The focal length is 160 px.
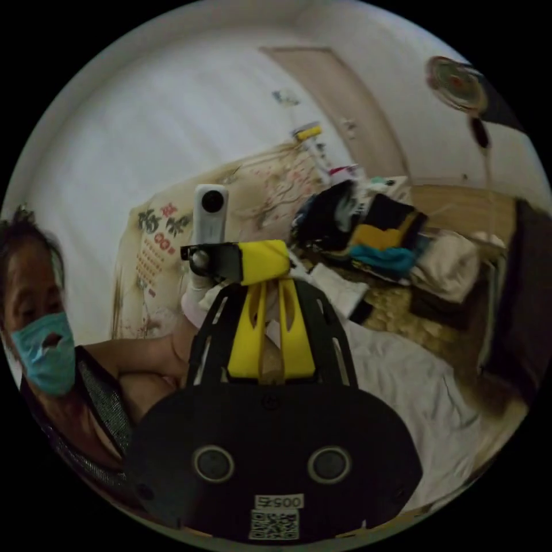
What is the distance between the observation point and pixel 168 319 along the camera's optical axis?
834mm

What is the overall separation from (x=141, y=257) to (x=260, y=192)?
79.3cm

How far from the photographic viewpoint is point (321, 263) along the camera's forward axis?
0.792 m

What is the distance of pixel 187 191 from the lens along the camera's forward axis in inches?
29.42

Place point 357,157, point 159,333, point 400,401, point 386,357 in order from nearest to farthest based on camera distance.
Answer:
1. point 400,401
2. point 386,357
3. point 159,333
4. point 357,157

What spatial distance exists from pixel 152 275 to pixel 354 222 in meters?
1.058

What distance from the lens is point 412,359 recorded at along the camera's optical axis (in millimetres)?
334

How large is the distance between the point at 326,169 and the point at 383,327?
1.197m

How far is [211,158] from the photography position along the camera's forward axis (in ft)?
2.517

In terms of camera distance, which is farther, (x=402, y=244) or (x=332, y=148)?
(x=332, y=148)

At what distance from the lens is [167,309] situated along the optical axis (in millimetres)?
825

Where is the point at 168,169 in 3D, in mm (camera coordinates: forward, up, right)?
(677, 640, -627)

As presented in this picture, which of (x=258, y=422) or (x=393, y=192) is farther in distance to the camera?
(x=393, y=192)

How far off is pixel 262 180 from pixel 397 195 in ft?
2.452

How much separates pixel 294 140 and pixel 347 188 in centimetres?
74.5

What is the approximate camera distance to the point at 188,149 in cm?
69.6

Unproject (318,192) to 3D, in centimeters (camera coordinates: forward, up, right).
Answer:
(103.1, 62.4, 29.3)

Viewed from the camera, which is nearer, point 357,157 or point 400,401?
point 400,401

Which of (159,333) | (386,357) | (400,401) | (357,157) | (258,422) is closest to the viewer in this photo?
(258,422)

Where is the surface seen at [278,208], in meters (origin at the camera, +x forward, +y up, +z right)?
(0.965, 0.454, 0.005)

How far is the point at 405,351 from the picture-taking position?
36.4cm

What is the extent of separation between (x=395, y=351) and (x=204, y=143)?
1.375 m

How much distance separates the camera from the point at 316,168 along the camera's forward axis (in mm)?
1029
